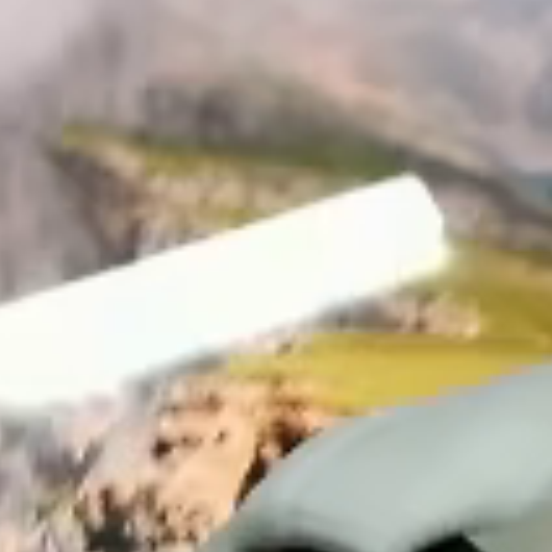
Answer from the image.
Question: Am I right that the point at (486, 236) is closer to the camera than the point at (54, 549), or not?
Answer: Nope

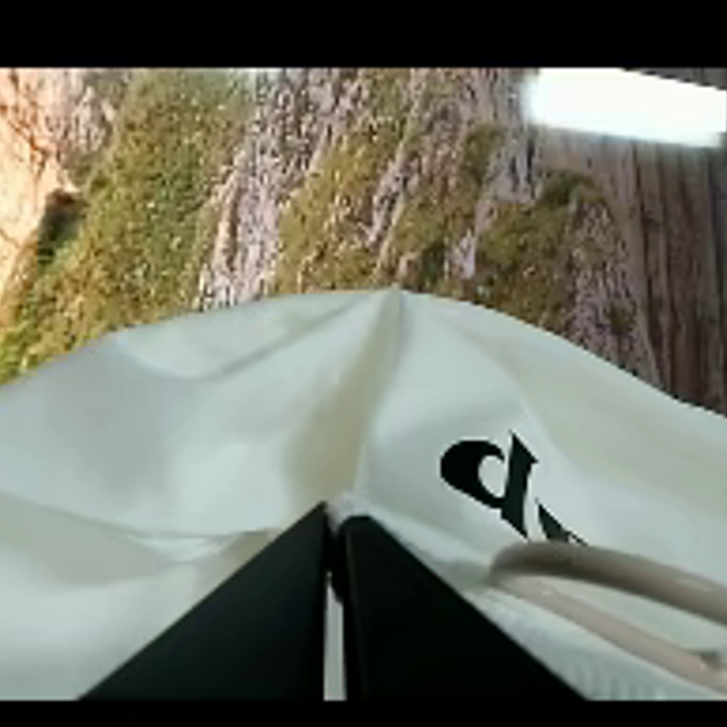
Question: Am I right that the point at (114, 235) is closer to the camera than the point at (404, 201), or not?
Answer: Yep

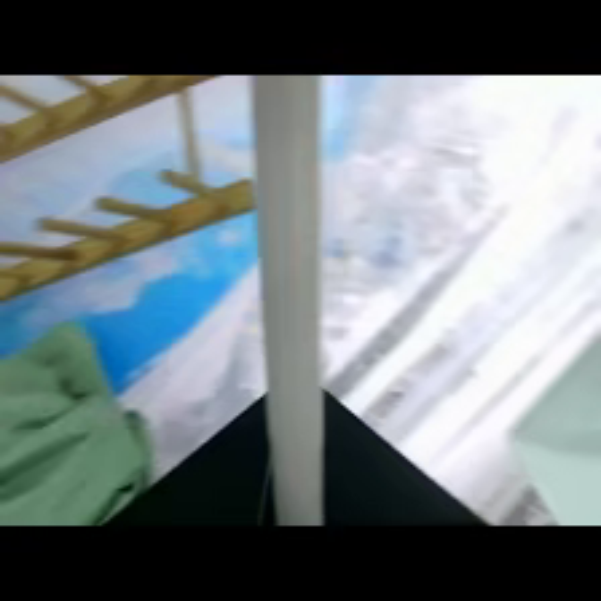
Question: Am I right that the point at (46, 261) is closer to the camera than the point at (382, 277), or not?
Answer: Nope

